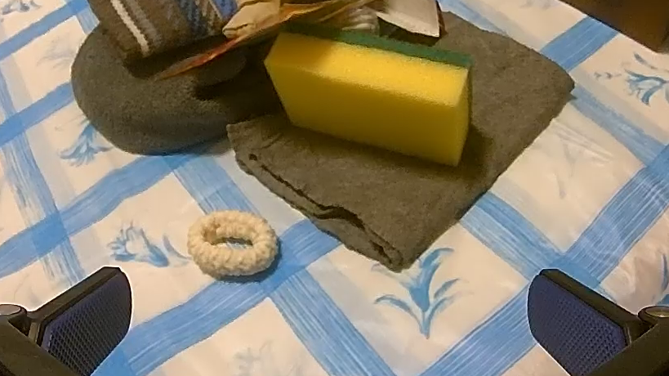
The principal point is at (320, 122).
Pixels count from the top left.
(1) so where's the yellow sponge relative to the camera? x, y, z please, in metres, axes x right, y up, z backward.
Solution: (0.007, 0.024, -0.333)
